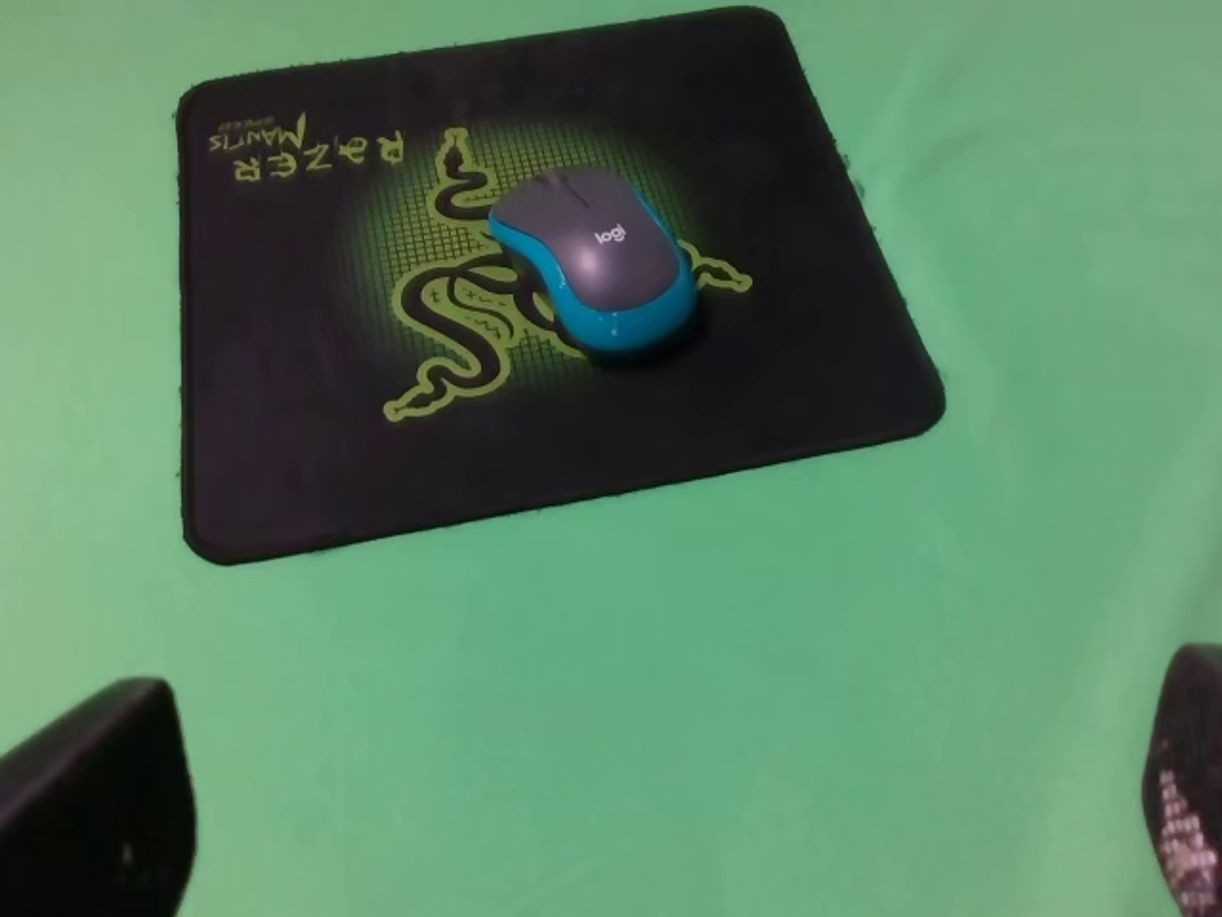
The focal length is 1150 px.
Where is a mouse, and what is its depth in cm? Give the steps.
Location: (608, 258)
Edges: (551, 295), (658, 215)
Apparent size = sqrt((658 - 551)^2 + (295 - 215)^2) = 134 px
Physical size: about 5.0 cm
Distance = focal length * physical size / apparent size = 1150 * 5.0 / 134 = 42.9 cm
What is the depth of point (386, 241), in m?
0.467
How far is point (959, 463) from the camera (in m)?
0.415
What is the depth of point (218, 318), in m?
0.446
